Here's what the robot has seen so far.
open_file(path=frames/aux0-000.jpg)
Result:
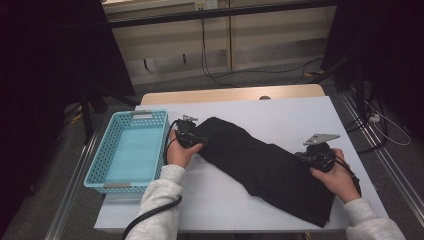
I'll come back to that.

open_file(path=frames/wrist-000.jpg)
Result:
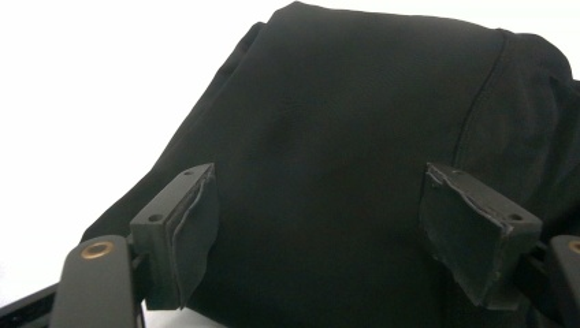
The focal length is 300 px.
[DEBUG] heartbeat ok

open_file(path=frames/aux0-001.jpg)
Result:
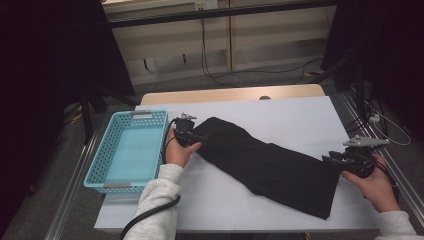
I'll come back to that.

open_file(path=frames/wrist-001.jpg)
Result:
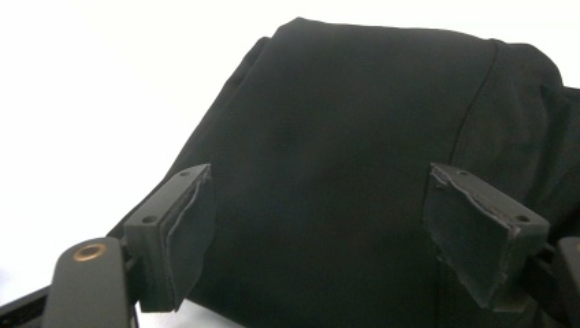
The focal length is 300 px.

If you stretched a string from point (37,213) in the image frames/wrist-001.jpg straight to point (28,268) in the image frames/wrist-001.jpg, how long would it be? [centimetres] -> 2.2
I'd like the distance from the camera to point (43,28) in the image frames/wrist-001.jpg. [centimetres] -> 16.9
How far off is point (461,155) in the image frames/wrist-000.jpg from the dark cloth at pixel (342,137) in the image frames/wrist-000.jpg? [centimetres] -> 5.9
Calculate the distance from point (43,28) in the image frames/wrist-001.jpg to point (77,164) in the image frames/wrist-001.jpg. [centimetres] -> 9.7
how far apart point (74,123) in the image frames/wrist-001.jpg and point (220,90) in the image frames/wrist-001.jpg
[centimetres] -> 7.3
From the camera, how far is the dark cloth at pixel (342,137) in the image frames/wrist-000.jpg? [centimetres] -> 15.3
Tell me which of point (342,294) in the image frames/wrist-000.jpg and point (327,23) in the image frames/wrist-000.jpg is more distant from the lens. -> point (327,23) in the image frames/wrist-000.jpg
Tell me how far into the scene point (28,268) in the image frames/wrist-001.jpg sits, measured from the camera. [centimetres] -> 11.4
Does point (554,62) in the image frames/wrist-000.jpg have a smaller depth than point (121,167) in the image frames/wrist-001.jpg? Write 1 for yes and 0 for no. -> 0
